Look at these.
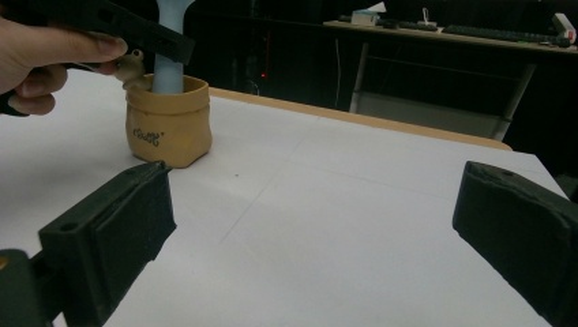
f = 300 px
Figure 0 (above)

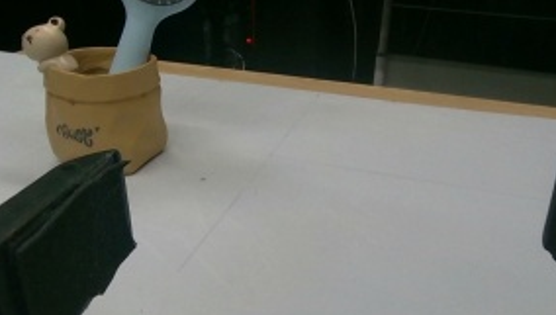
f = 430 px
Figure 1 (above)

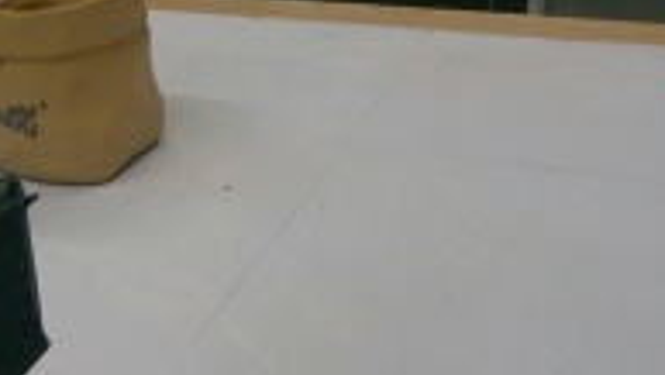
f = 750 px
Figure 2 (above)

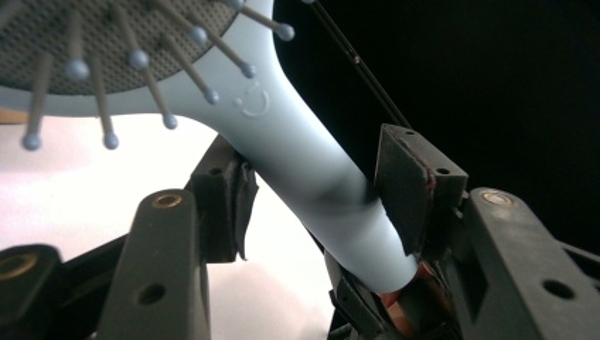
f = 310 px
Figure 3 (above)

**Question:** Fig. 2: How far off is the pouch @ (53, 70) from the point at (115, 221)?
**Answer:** 63 millimetres

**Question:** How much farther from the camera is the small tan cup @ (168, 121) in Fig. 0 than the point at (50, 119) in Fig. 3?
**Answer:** 66 millimetres

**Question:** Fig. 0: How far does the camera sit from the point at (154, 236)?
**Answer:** 81 millimetres

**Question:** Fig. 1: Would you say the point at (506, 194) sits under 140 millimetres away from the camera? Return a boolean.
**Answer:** False

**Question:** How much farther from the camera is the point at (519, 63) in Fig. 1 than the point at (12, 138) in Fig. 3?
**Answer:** 1352 millimetres

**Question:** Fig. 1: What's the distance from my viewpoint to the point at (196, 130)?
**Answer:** 385 millimetres

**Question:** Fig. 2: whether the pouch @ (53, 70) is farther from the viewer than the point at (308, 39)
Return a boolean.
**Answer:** False

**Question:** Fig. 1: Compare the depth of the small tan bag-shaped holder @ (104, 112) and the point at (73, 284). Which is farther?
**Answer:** The small tan bag-shaped holder @ (104, 112)

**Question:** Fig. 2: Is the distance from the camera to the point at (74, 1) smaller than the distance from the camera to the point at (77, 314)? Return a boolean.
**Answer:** False

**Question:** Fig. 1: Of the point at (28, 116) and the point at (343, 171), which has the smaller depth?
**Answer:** The point at (343, 171)

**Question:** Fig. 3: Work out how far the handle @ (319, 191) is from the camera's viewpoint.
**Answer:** 106 millimetres

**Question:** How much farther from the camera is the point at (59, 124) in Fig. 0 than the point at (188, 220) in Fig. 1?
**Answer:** 94 millimetres

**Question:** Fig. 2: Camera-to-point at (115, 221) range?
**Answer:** 290 millimetres

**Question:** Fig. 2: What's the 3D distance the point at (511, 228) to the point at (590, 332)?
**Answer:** 57 millimetres

